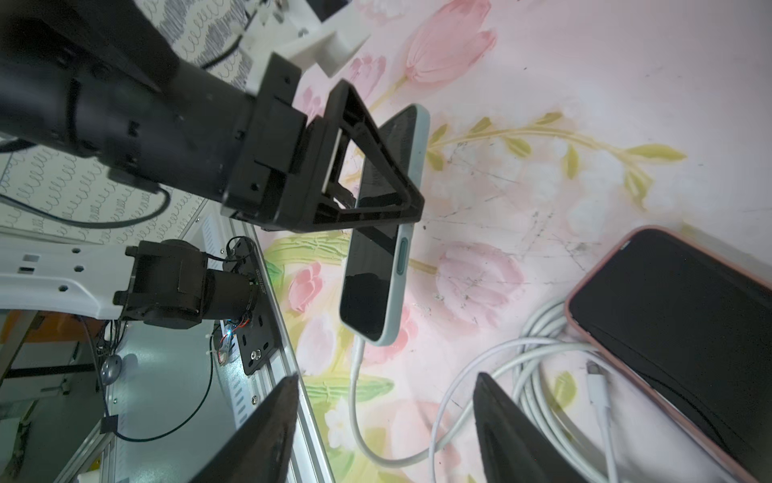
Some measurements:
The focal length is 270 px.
* **the pink-cased phone forward separation from fingertips along the gripper's axis (cm):** 1.7
* **the pink-cased phone above/below tool axis (wrist cam) (cm):** down: 5.0
